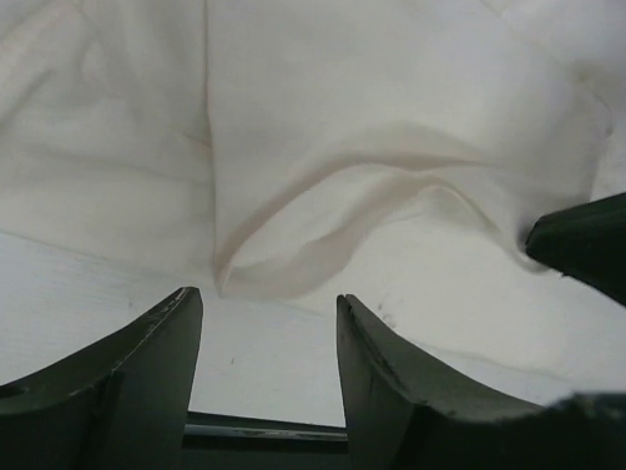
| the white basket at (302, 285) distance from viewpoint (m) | can't see any white basket |
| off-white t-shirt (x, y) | (361, 91) |
